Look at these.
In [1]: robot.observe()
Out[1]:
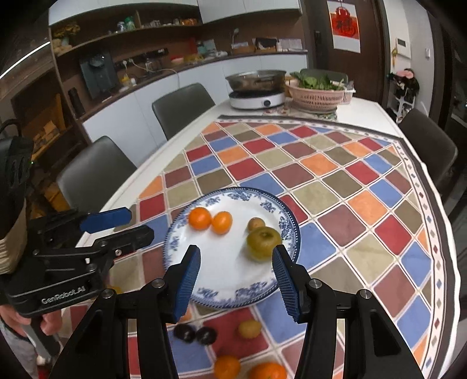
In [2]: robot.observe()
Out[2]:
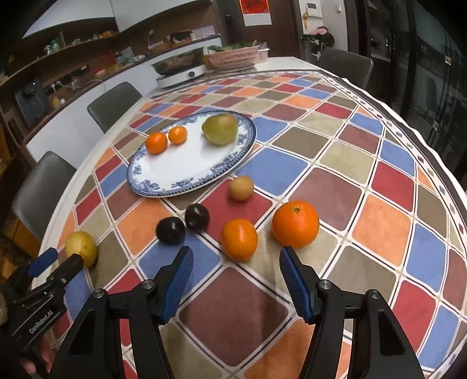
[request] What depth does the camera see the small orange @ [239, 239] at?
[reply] about 13.7 cm
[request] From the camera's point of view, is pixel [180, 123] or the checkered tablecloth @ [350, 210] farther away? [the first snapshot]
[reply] pixel [180, 123]
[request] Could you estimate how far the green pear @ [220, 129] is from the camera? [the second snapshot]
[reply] about 23.0 cm
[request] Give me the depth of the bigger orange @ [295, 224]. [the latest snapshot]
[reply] about 13.1 cm
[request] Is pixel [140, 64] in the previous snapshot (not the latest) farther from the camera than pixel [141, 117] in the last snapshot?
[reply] yes
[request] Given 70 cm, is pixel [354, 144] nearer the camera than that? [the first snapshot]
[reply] yes
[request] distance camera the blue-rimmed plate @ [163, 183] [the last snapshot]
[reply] about 22.0 cm
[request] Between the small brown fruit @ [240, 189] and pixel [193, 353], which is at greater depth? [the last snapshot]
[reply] the small brown fruit @ [240, 189]
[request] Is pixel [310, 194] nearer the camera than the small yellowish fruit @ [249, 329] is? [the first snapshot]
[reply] no
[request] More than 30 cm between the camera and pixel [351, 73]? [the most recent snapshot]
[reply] yes
